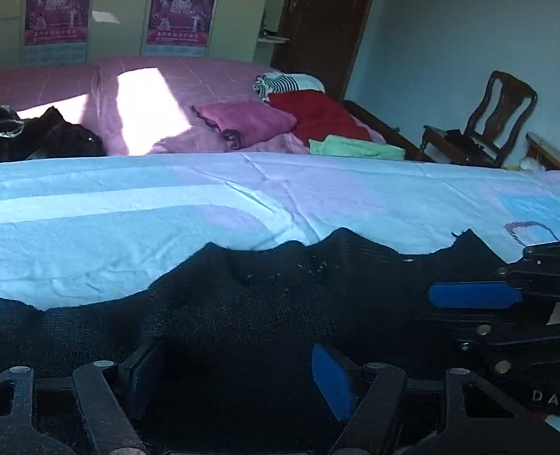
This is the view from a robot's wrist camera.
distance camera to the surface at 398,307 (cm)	19.8
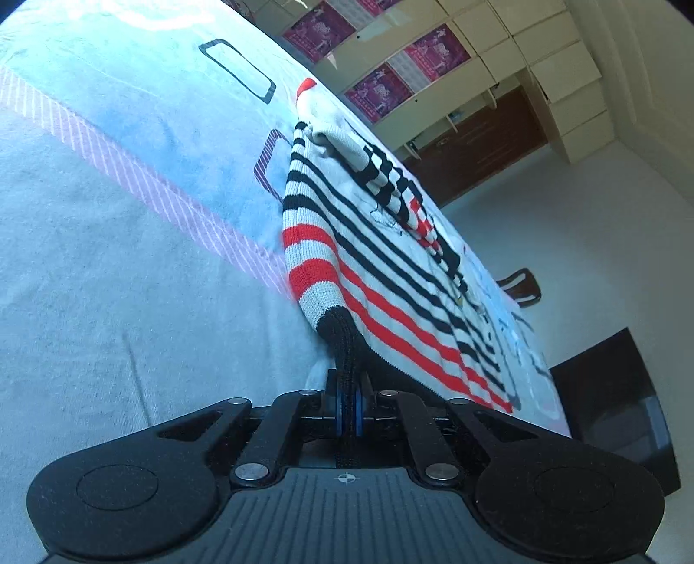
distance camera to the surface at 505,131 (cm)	302.8
